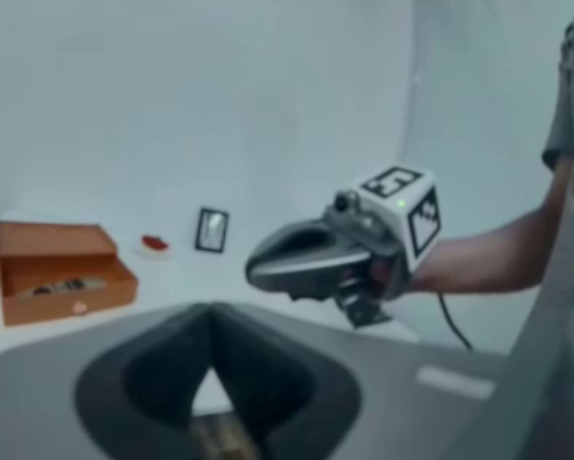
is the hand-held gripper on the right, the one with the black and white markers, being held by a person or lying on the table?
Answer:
held by a person
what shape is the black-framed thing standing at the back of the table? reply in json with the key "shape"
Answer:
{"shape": "rectangle"}
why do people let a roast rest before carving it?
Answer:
resting lets the juices settle back into the meat so less runs out when it's cut.
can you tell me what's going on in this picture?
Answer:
a person's arm holds a gray gripper with black and white square markers over a white table, with an open orange-brown box, something red on a white dish and a small black frame behind, and another gripper's dark jaws in the foreground.
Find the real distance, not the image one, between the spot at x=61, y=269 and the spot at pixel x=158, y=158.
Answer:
Approx. 45.8cm
